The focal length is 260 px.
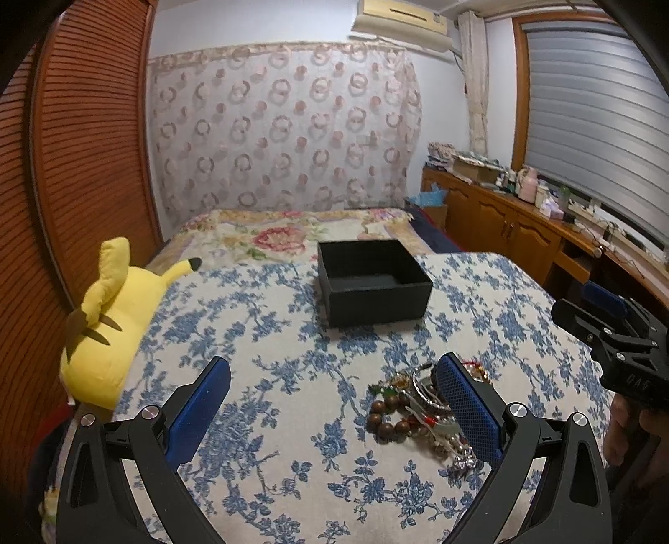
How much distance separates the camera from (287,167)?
6.418 feet

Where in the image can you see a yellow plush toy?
(104,326)

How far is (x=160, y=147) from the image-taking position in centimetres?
156.1

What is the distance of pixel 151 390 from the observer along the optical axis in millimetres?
213

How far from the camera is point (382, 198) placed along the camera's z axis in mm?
2246

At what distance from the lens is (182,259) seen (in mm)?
913

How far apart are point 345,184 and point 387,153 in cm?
47.5

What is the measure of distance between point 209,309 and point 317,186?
6.466 ft

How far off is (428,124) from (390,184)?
0.726 metres

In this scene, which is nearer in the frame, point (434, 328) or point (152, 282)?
point (434, 328)

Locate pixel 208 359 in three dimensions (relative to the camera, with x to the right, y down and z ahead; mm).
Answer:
(-144, 85, 261)

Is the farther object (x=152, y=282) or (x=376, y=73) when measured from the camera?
(x=376, y=73)

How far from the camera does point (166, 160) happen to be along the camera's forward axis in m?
1.637

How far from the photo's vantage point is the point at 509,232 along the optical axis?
1311mm

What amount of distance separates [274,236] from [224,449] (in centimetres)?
114.1

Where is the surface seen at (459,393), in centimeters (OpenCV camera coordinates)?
(4.9, 4.2, 8.6)

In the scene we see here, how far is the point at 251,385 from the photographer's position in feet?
0.783

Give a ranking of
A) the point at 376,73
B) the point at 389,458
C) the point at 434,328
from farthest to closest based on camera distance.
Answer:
the point at 376,73
the point at 434,328
the point at 389,458
